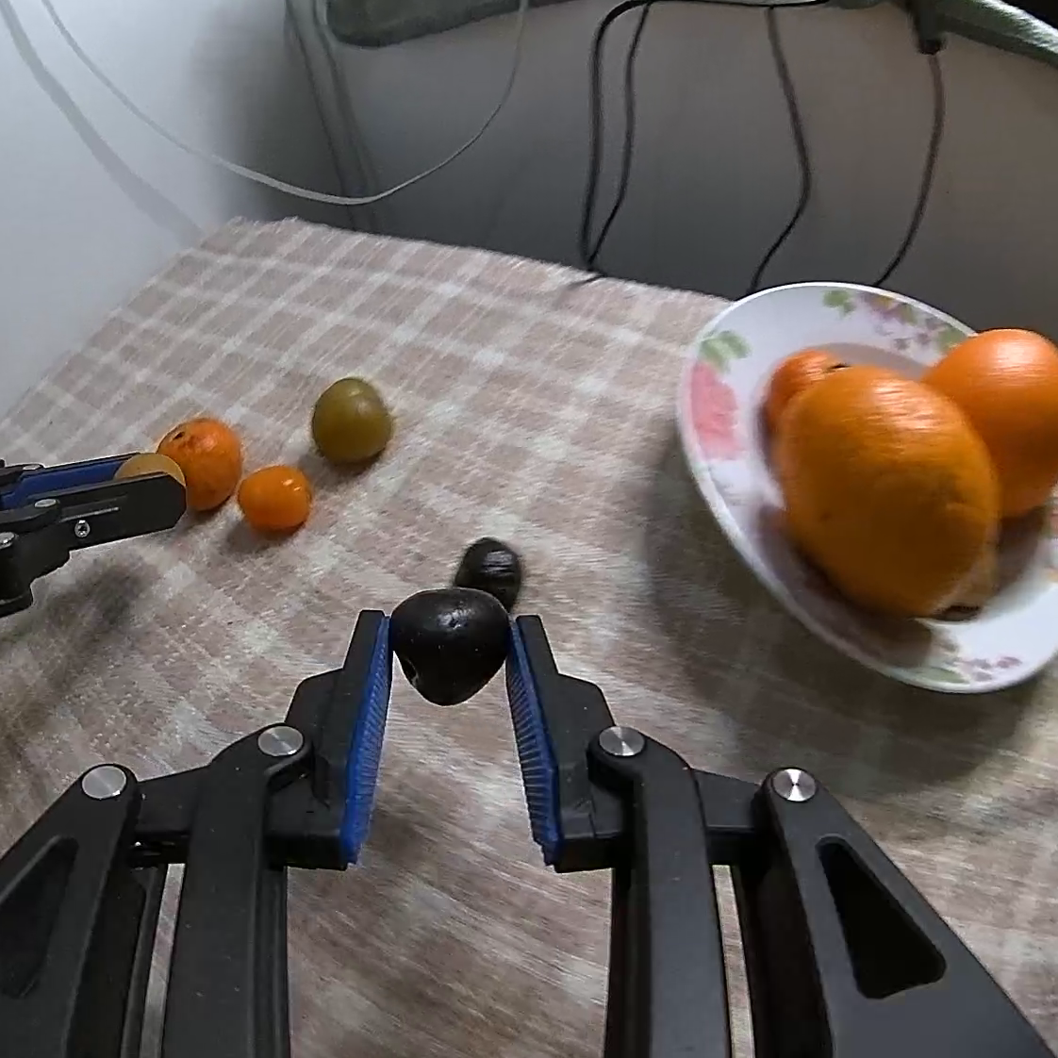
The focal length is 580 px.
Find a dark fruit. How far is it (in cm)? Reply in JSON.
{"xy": [450, 636], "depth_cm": 11.2}
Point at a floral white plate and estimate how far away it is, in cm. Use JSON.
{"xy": [718, 418], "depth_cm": 17.7}
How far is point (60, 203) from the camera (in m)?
0.313
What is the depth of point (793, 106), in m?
0.253
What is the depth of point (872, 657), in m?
0.110
